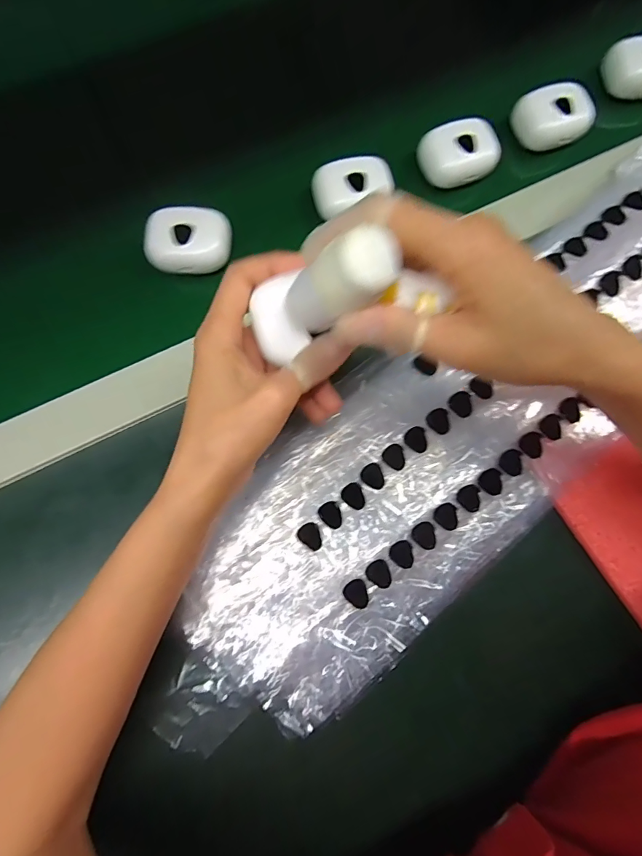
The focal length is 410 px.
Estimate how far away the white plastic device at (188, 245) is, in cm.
30.8
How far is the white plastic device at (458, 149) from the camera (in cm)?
33.0
